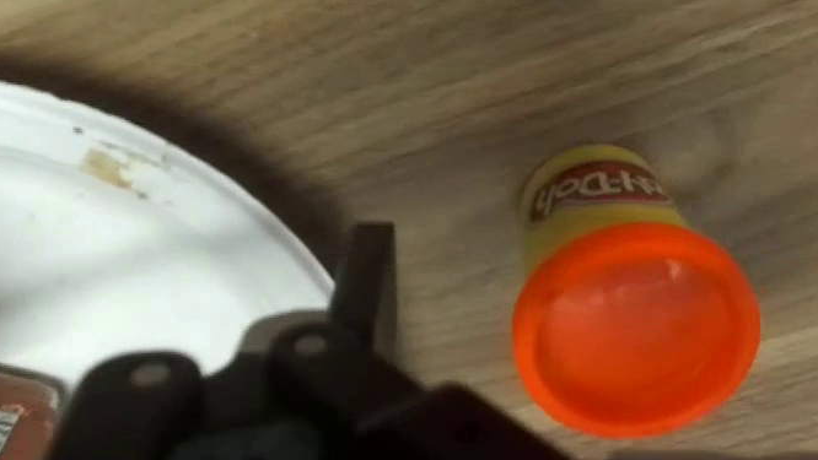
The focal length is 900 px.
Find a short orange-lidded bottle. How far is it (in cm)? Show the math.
Pixel: (638, 312)
Edge pixels: (523, 381), (692, 229)
Apparent size = sqrt((692 - 523)^2 + (381 - 229)^2) = 227 px
Real size ≈ 4.8 cm
Distance = focal length * real size / apparent size = 900 * 4.8 / 227 = 19.0 cm
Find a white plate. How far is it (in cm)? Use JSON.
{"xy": [97, 250], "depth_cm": 23.1}
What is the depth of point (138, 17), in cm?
20.5
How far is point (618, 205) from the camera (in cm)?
19.3
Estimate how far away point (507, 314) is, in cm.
24.7
